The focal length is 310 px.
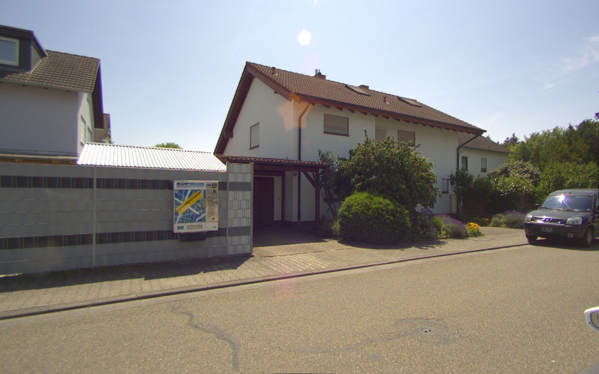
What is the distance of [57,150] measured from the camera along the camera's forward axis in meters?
13.4

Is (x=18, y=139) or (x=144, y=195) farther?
(x=18, y=139)

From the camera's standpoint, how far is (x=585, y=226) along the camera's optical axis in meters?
9.43

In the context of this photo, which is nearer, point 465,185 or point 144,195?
point 144,195

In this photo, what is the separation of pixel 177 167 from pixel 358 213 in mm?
5187

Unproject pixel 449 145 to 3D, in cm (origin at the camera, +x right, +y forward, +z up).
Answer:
(965, 2003, 274)

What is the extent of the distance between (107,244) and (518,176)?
2061cm

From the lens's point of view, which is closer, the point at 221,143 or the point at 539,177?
the point at 539,177

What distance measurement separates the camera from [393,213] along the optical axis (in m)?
9.21

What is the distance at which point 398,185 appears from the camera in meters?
10.0

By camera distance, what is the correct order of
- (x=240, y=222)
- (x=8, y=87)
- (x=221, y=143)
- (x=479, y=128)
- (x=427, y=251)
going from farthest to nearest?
(x=221, y=143) > (x=479, y=128) > (x=8, y=87) > (x=427, y=251) > (x=240, y=222)

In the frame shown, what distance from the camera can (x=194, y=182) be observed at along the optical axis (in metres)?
6.42

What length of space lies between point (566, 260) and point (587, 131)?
25.6 m

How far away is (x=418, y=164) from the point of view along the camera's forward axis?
11.0 metres

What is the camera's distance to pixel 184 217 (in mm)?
6292

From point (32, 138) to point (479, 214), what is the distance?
22.3m

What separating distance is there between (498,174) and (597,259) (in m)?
14.9

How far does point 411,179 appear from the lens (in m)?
10.7

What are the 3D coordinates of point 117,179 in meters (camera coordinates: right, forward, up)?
(-3.56, 5.93, 0.19)

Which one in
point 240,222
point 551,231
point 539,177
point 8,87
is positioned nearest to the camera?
point 240,222

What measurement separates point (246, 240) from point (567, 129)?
31.3 metres

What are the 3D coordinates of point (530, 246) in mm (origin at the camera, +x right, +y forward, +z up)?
(6718, 9030, -1610)

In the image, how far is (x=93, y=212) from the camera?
18.9 feet
